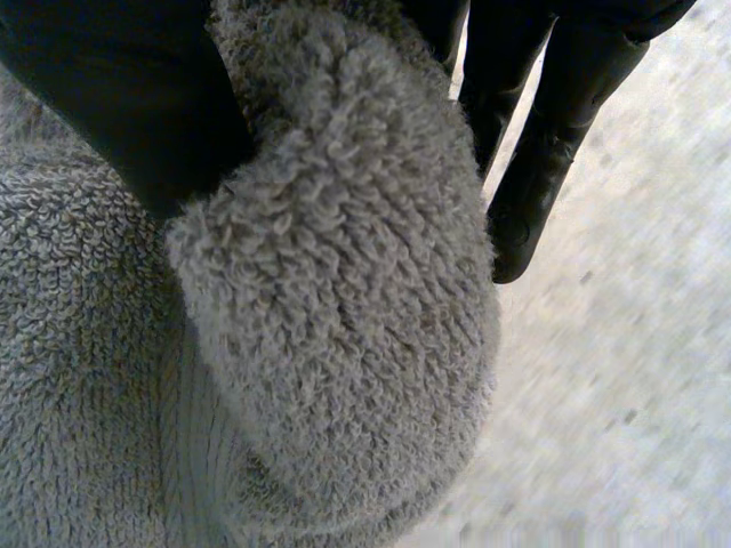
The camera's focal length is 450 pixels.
Prompt: What's the distance to the spot at (x=562, y=297) from the camera position?
Response: about 44.2cm

Prompt: Is the spot at (x=727, y=370) less than 20cm out from the lens?
Response: nope

Prompt: What's the camera's distance to the spot at (x=617, y=497)?
Response: about 38.2cm

Prompt: Which of these is closer to the viewer: the spot at (x=632, y=112) or the spot at (x=695, y=306)?
Response: the spot at (x=695, y=306)

Prompt: Where along the depth axis is the spot at (x=727, y=292), counting from the camera?
Response: about 43.5cm

Prompt: What's the distance to the spot at (x=628, y=360) from the camera position?
Response: about 41.9cm

